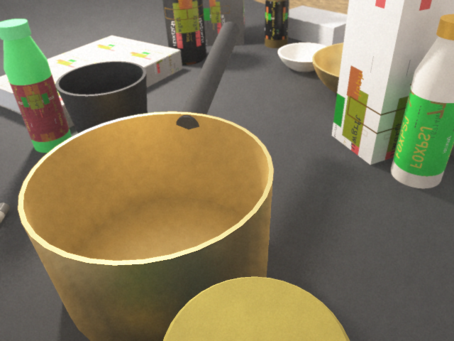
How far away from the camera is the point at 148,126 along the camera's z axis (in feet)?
1.135

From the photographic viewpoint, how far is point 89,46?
2.274ft

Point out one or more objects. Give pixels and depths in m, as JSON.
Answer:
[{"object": "bowl", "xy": [300, 55], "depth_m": 0.679}, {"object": "box", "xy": [316, 25], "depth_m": 0.724}]

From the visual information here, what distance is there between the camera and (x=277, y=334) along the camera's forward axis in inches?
6.47

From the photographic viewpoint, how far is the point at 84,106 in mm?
372

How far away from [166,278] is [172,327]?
1.92 inches

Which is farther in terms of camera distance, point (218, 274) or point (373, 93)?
point (373, 93)

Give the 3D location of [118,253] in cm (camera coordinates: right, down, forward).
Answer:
(-9.1, 7.0, 33.4)

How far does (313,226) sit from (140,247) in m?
0.154

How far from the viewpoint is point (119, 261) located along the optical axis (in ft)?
0.680

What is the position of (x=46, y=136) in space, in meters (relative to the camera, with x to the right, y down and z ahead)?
(-0.211, -0.040, 0.464)

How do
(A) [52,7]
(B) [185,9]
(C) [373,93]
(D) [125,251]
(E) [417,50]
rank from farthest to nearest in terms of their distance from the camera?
(A) [52,7] > (B) [185,9] > (C) [373,93] > (E) [417,50] > (D) [125,251]

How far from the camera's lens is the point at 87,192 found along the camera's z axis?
0.340m

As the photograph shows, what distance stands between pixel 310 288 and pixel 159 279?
0.137 metres

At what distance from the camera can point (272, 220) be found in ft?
1.198

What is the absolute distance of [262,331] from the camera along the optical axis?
0.166 meters

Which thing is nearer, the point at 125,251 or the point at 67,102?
the point at 125,251

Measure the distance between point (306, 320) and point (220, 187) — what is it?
21.0cm
